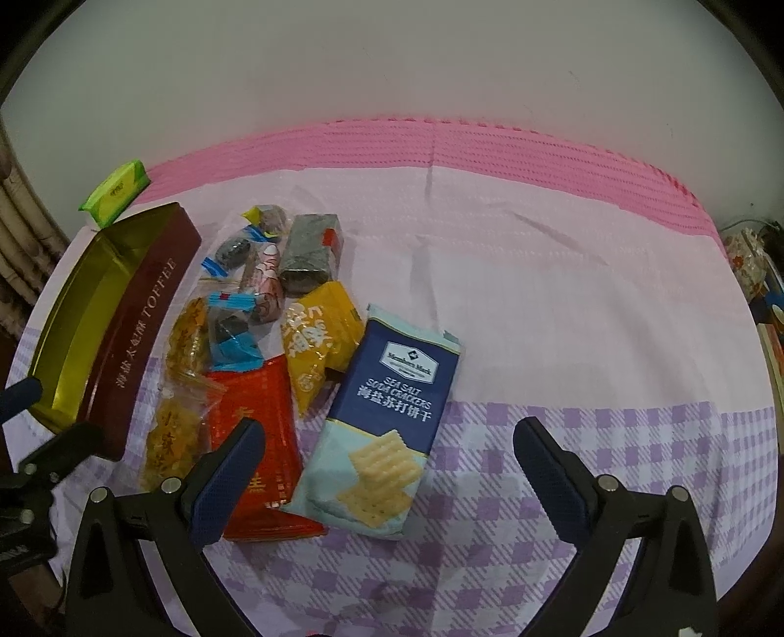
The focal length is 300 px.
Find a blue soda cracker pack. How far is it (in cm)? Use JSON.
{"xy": [360, 478], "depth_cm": 12.9}
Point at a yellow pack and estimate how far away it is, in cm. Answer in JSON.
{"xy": [322, 328], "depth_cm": 15.5}
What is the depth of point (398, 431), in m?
0.143
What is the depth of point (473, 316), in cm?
19.1
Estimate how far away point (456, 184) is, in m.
0.267
